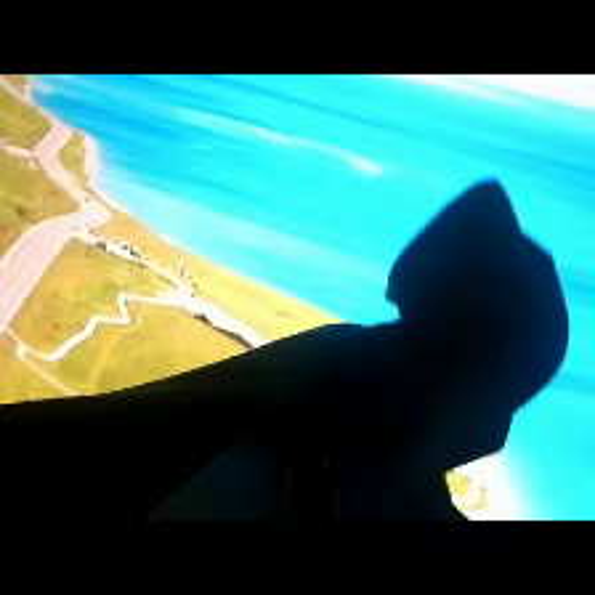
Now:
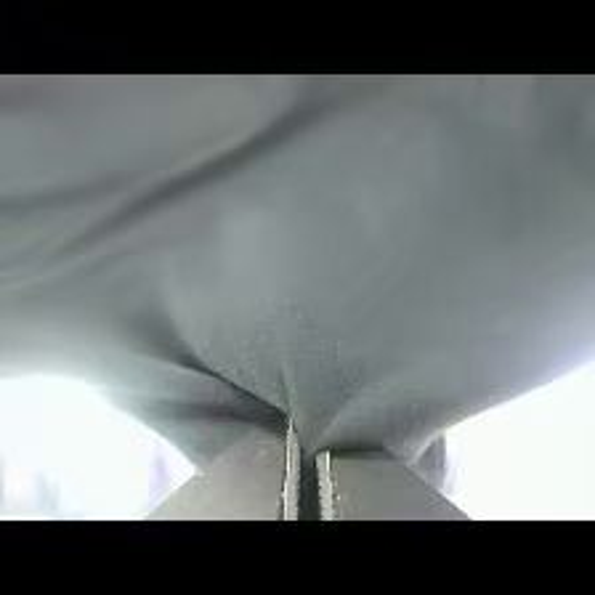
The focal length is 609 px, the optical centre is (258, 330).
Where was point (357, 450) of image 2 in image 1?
on the gripper
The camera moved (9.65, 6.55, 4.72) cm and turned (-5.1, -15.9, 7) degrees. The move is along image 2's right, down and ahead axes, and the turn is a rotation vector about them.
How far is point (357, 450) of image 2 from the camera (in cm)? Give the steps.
Match in image 1: it moves with the camera, so can't triangulate
Depth by eye ≈ 13.1 cm
